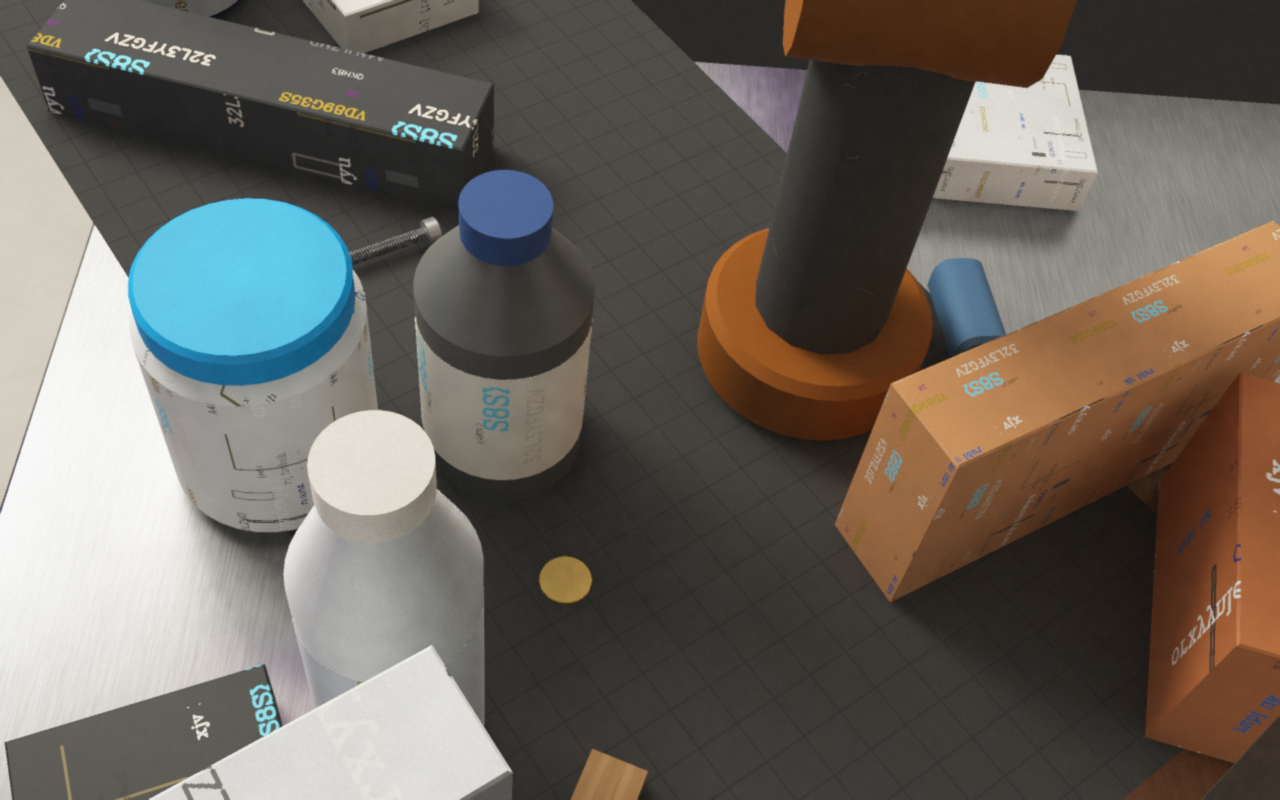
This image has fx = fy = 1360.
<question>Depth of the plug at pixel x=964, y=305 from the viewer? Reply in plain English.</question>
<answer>It's about 0.570 m away.</answer>
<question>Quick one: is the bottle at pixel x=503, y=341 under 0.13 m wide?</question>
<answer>yes</answer>
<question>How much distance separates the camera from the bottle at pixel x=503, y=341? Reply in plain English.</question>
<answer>Roughly 0.446 m from the viewpoint.</answer>
